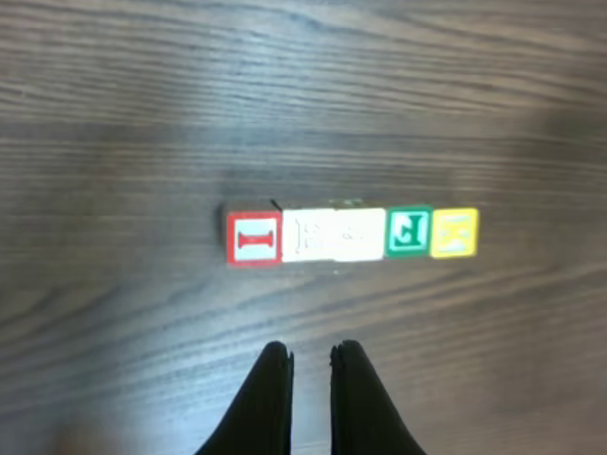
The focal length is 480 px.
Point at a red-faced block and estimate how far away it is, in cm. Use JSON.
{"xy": [253, 226], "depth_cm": 25.6}
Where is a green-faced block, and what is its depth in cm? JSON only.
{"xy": [410, 217], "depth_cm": 27.8}
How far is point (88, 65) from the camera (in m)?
0.248
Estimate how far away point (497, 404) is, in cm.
35.8
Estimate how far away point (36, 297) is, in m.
0.263
